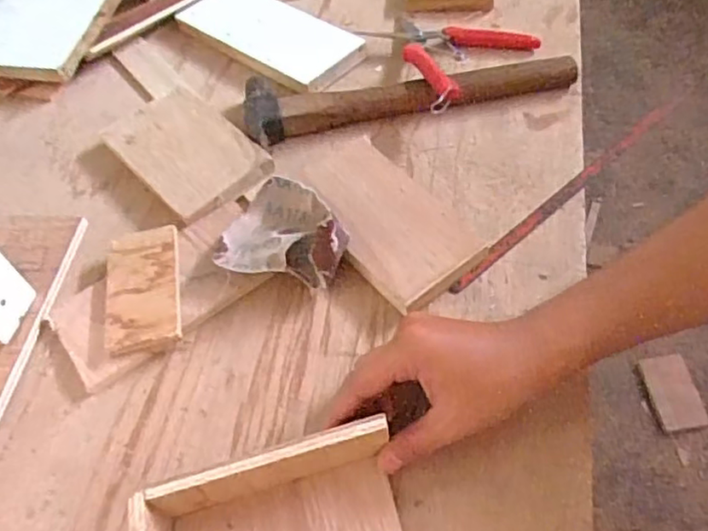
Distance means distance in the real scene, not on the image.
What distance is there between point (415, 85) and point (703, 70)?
1.451 metres

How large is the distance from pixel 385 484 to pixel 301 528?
53 millimetres

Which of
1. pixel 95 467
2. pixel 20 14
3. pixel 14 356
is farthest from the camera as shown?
pixel 20 14

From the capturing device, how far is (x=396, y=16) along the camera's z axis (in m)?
0.665

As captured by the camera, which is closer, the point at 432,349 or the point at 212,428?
the point at 432,349

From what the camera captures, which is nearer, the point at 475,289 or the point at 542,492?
the point at 542,492

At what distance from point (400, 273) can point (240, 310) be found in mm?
120

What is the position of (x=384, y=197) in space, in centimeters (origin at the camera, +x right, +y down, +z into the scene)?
(2.7, -5.5, 50.1)

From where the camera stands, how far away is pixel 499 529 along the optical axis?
363mm

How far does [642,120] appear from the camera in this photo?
5.171 ft

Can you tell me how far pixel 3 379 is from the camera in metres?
0.459

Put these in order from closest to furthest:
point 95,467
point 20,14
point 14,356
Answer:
point 95,467 → point 14,356 → point 20,14

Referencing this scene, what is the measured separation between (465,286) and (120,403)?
0.248 metres

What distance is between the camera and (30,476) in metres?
0.424

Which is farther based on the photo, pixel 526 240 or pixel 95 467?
pixel 526 240

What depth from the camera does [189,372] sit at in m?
0.451

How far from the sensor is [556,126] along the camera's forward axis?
0.546 m

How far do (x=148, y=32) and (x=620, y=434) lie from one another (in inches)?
38.25

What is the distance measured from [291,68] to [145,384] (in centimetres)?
33.2

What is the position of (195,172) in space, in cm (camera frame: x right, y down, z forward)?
(-12.7, -7.8, 53.7)

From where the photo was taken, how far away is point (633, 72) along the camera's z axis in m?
1.651

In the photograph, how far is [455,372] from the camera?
0.358 metres

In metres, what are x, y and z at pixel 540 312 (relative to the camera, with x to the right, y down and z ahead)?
(0.115, 0.028, 0.371)
